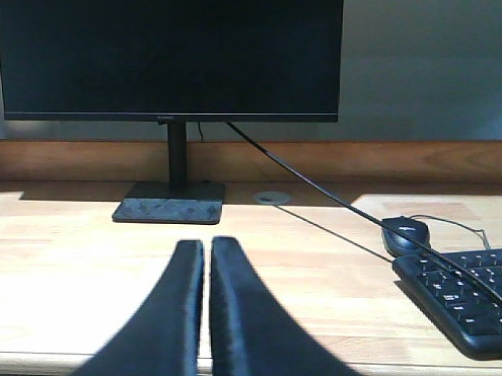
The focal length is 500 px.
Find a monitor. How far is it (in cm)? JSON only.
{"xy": [166, 23], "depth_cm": 76.7}
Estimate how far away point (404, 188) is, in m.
0.957
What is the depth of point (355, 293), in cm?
57.1
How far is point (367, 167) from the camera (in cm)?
99.0
